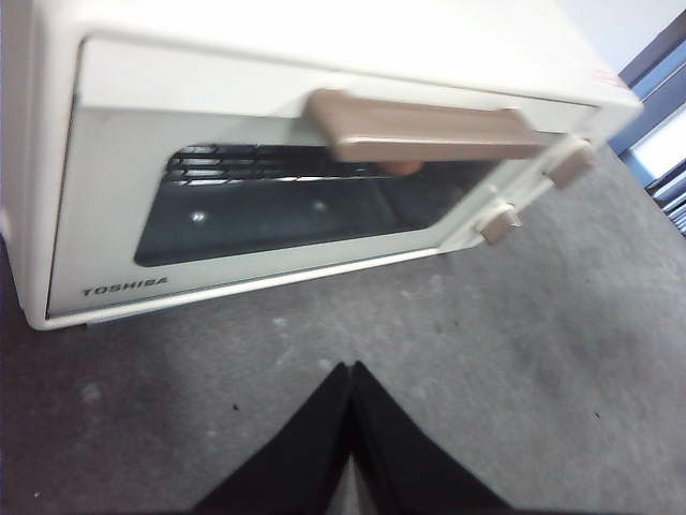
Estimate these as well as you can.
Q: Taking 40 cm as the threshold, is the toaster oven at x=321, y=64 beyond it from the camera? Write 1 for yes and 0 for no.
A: 0
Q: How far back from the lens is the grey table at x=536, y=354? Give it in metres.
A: Around 0.468 m
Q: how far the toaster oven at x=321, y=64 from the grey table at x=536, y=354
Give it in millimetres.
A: Around 388 mm
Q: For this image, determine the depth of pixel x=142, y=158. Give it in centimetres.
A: Around 17.2 cm
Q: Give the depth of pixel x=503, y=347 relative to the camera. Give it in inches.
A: Around 17.7 in
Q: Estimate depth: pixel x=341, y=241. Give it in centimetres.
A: Around 32.4 cm
